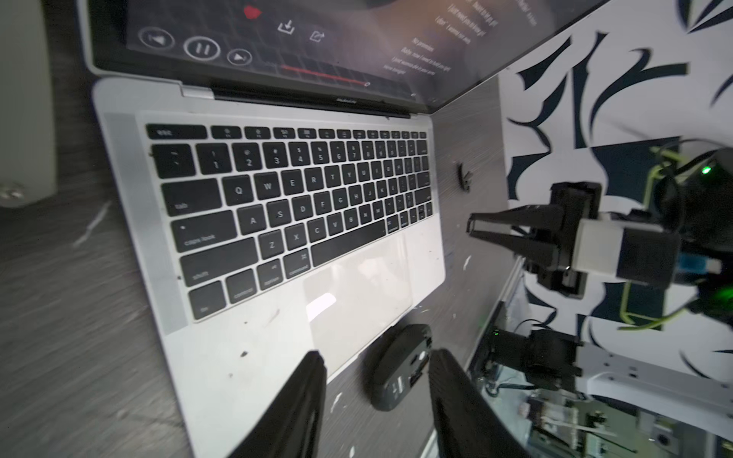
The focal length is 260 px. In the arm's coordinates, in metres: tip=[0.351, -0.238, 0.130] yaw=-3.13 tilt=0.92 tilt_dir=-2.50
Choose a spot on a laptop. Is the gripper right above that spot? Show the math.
Laptop: pixel (263, 107)
Spot straight below the gripper: (256, 305)
Error right in the image ~ 0.002 m
Error up in the image ~ 0.123 m
Image right, in the arm's axes = (cos(yaw), sin(yaw)) = (cos(-3.13), sin(-3.13)) = (-1.000, -0.012)
Image up, in the arm's axes = (-sin(yaw), cos(yaw)) = (0.012, -1.000)
Move = error right * image right + error up * image up = 0.002 * (-1.000, -0.012) + 0.123 * (0.012, -1.000) = (-0.001, -0.123) m
Goal = tip + move = (0.351, -0.238) + (-0.001, -0.123) = (0.350, -0.361) m
Length of the move = sqrt((-0.001)**2 + (-0.123)**2) = 0.123 m
Lined up (within 0.02 m)? 0.123 >= 0.02, so no
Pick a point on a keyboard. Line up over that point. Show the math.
Keyboard: pixel (299, 194)
Spot straight below the gripper: (256, 305)
Error right in the image ~ 0.031 m
Error up in the image ~ 0.071 m
Image right, in the arm's axes = (cos(yaw), sin(yaw)) = (cos(-3.13), sin(-3.13)) = (-1.000, -0.012)
Image up, in the arm's axes = (-sin(yaw), cos(yaw)) = (0.012, -1.000)
Move = error right * image right + error up * image up = 0.031 * (-1.000, -0.012) + 0.071 * (0.012, -1.000) = (-0.030, -0.071) m
Goal = tip + move = (0.351, -0.238) + (-0.030, -0.071) = (0.321, -0.309) m
Length of the move = sqrt((-0.030)**2 + (-0.071)**2) = 0.077 m
Already lined up (within 0.02 m)? 0.077 >= 0.02, so no
